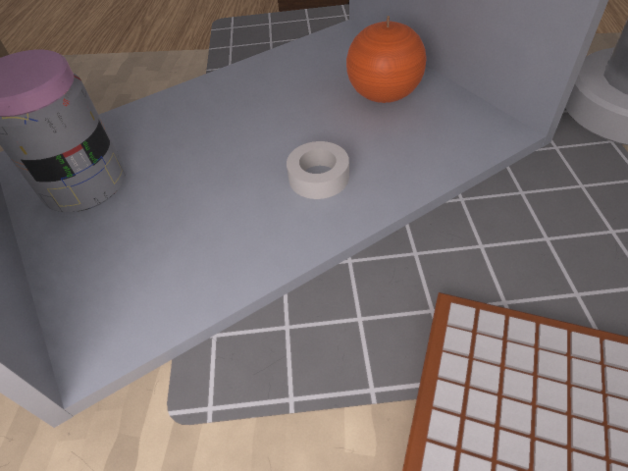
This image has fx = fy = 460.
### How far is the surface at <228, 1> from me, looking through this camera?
That's 90.9 inches.

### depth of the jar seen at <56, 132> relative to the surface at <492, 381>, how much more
2.5 inches behind.

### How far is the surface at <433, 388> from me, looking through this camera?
Maybe 11.1 inches.

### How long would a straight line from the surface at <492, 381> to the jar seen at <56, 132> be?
Roughly 13.7 inches.

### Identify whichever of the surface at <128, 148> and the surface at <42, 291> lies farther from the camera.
The surface at <128, 148> is the farther one.

